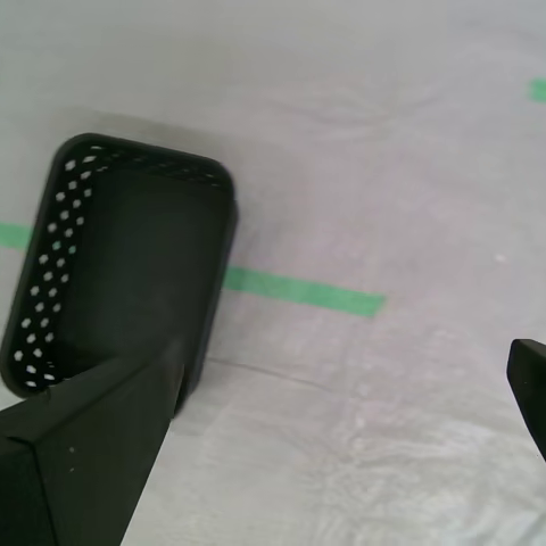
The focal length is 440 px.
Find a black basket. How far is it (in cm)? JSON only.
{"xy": [127, 255], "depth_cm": 36.3}
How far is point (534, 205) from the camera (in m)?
0.367
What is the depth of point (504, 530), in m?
0.348
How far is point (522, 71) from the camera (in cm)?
37.5
